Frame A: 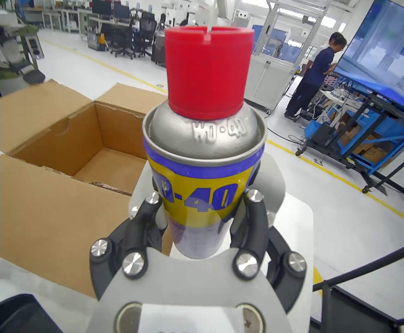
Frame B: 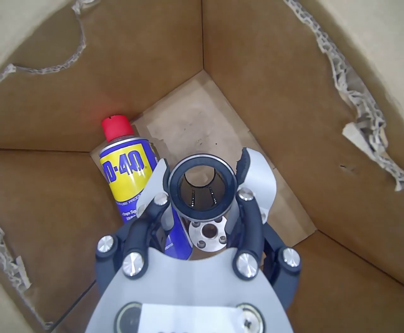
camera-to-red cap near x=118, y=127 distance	0.182 m.
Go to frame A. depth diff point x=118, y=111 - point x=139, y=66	-3.024 m.
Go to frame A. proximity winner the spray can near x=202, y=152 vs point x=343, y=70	The spray can near x=202, y=152.
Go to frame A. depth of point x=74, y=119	0.335 m.
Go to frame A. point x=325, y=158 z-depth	2.233 m.
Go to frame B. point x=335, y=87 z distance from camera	0.072 m.
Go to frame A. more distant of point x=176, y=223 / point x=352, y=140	Point x=352, y=140.
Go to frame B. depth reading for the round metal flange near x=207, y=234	0.205 m.
